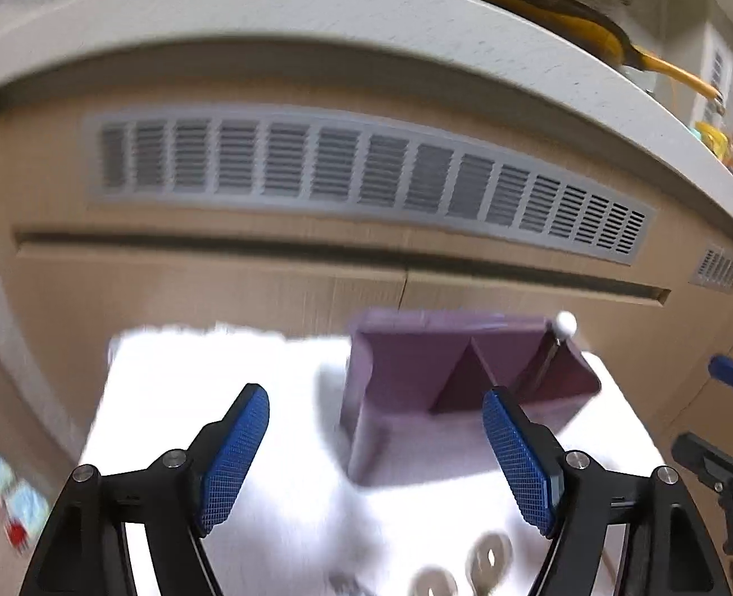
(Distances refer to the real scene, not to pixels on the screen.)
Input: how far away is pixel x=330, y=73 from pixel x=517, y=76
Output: roughly 13.0 cm
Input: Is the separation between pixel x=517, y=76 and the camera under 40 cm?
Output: yep
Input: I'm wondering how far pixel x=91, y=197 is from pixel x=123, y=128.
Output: roughly 7.1 cm
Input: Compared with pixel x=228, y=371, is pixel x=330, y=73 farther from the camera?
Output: nope
